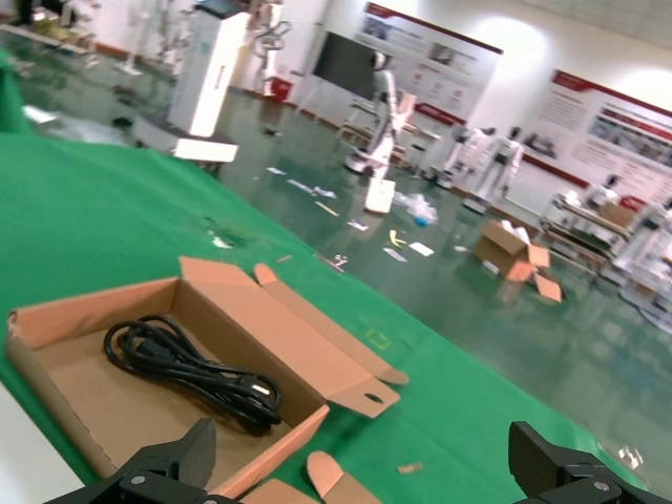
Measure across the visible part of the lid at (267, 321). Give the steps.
Physical span: about 32.0 cm
Edge pixels: (189, 258), (381, 412)
Apparent span = sqrt((381 - 189)^2 + (412 - 258)^2) = 246 px
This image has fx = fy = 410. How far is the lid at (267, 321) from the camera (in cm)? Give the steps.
Depth = focal length * physical span / apparent span = 410 * 32.0 / 246 = 53.3 cm
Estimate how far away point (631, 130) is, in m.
5.465
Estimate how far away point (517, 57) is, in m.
5.730
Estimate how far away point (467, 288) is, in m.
3.682
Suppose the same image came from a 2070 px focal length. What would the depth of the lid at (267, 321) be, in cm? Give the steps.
Depth = focal length * physical span / apparent span = 2070 * 32.0 / 246 = 269.3 cm
